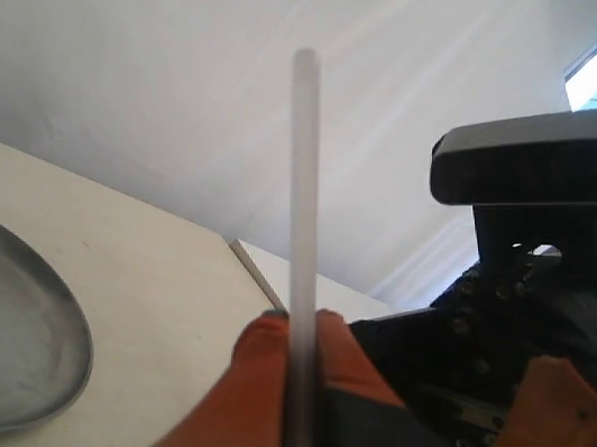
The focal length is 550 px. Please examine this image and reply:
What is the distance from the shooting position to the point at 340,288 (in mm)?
1797

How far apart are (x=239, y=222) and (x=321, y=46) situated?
18.67 inches

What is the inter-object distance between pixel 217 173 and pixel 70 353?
74.2 centimetres

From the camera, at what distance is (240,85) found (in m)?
1.095

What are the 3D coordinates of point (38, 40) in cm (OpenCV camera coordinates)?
(-39.0, -27.5, 82.7)

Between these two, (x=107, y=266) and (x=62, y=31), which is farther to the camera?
(x=62, y=31)

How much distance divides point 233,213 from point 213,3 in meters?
0.531

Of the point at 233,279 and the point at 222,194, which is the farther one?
the point at 222,194

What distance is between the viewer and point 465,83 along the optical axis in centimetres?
157.8

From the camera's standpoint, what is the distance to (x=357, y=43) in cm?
120.9

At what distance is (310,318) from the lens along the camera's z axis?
4.34 inches

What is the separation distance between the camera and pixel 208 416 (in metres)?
0.077

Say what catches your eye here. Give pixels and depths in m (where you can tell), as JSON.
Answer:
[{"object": "thin flexible stick", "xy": [301, 215]}, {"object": "steel plate", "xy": [6, 352], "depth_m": 0.460}]

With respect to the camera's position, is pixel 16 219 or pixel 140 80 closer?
pixel 16 219

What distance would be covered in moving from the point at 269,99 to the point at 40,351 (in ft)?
2.587

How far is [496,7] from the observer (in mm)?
1438

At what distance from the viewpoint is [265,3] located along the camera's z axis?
1007 mm

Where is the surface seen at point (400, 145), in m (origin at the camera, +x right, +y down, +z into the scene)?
(0.291, -0.225, 1.577)
